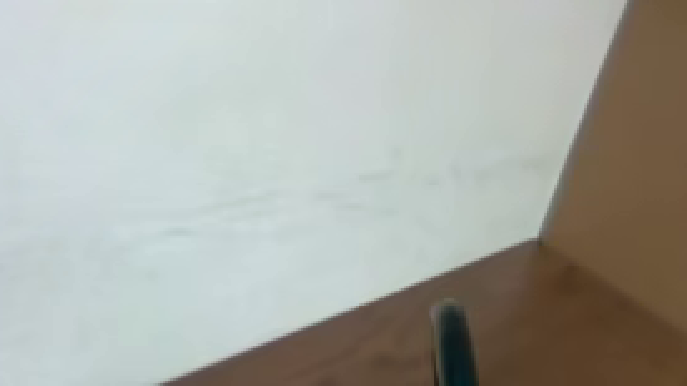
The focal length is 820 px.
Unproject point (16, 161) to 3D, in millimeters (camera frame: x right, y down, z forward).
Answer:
(-174, -15, 498)

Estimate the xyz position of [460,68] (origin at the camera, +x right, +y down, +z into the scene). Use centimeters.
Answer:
(10.9, -11.3, 75.6)

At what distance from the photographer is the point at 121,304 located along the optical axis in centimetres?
60.4

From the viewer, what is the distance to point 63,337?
582mm

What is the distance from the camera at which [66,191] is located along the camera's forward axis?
20.87 inches

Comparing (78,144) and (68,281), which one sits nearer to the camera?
(78,144)

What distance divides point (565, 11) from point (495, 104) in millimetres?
125

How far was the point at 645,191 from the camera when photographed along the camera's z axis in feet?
3.11

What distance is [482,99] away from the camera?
31.81 inches

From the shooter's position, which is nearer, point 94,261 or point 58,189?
point 58,189

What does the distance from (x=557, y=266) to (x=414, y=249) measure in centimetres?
25.7

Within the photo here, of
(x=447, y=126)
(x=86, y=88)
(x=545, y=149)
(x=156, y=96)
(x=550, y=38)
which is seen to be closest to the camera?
(x=86, y=88)

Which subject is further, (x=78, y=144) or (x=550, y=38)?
(x=550, y=38)

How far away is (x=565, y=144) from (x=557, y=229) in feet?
0.40

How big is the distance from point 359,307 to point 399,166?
0.16 metres

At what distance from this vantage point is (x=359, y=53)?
2.143 feet

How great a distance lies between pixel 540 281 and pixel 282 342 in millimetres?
364

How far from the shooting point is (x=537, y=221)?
1056 millimetres

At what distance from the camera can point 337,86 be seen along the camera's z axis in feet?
2.14

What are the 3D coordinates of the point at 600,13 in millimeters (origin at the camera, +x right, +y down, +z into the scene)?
(288, -202, 896)

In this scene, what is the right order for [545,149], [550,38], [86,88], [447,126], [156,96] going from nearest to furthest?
[86,88]
[156,96]
[447,126]
[550,38]
[545,149]

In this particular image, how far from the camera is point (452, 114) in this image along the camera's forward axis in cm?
78.7

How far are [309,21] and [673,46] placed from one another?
49.8 cm
